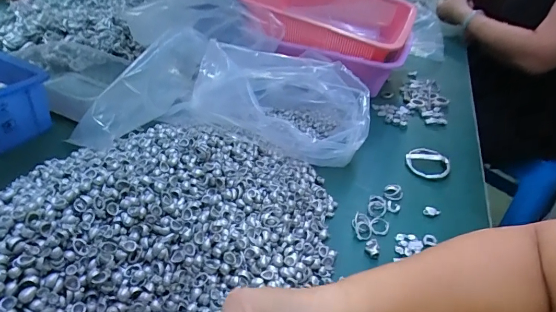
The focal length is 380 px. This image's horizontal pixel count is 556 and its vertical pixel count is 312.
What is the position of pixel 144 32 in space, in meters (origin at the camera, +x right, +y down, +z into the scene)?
(-0.216, -0.200, 0.609)

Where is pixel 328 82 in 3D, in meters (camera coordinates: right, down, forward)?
(0.072, -0.104, 0.531)

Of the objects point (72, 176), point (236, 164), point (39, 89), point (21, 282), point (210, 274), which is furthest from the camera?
point (39, 89)

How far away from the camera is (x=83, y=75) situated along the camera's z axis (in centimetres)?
68.3

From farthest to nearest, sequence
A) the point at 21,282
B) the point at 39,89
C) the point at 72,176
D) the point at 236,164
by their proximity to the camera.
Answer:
the point at 39,89, the point at 236,164, the point at 72,176, the point at 21,282

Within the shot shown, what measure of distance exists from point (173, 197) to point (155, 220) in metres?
0.030

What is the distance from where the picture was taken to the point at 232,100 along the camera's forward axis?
19.26 inches

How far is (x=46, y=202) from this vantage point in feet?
1.105

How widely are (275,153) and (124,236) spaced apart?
0.698ft

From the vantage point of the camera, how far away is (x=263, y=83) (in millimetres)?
528

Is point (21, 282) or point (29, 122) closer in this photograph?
point (21, 282)

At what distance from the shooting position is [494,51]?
2.421 ft

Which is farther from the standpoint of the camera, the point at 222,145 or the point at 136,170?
the point at 222,145

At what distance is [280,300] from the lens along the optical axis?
24.3 centimetres

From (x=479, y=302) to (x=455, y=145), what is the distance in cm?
31.8

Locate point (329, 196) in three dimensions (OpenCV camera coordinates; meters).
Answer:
(0.064, 0.051, 0.466)

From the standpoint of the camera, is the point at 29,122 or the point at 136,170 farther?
the point at 29,122

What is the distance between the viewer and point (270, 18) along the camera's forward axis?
625 millimetres

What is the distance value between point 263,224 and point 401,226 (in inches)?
6.46

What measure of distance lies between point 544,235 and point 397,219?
16.6 cm

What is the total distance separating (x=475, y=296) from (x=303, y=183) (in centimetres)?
23.2

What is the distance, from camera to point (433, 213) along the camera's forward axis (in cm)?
45.2

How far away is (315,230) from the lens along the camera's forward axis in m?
0.417
